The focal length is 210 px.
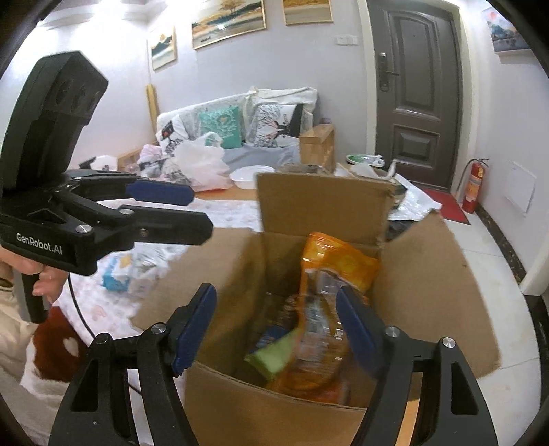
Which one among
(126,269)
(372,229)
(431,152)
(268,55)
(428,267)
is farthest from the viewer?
(431,152)

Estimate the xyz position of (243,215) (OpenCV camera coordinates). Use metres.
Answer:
(-0.071, -0.044, 0.499)

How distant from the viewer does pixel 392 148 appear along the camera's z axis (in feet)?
5.320

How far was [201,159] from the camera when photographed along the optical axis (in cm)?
57.8

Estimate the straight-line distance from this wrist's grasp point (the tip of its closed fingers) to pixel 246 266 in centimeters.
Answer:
9.0

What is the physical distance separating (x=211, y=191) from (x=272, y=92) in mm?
1321

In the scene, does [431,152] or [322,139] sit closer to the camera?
[322,139]

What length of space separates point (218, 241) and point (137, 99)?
100.33 inches

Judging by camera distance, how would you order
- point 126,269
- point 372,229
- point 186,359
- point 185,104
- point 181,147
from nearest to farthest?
point 186,359 < point 372,229 < point 126,269 < point 181,147 < point 185,104

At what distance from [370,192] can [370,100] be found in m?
1.668

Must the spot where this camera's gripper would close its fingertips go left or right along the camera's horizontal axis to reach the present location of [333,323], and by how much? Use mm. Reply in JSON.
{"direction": "right", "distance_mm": 56}

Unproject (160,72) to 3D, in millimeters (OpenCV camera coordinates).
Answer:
(-1281, -1826, 1612)

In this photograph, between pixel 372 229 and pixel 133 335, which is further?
pixel 133 335

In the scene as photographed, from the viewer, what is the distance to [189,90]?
66.41 inches

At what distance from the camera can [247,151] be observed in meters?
1.483

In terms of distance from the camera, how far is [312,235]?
21.8 centimetres

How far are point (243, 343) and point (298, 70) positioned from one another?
73.00 inches

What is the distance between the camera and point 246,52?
1337mm

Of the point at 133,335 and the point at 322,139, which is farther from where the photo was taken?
the point at 322,139

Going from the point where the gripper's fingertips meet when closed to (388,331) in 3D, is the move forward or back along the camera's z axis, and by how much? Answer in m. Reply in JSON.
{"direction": "back", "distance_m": 0.059}

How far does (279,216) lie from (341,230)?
6.6cm

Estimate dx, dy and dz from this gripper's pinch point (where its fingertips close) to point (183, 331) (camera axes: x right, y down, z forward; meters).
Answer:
(-0.037, 0.002, -0.057)

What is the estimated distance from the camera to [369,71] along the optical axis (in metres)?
1.153

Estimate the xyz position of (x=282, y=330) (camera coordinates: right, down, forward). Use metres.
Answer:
(0.010, 0.105, 0.213)

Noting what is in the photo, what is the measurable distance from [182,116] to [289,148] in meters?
1.236

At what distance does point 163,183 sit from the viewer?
15.7 centimetres

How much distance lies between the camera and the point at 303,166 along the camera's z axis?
65.5 centimetres
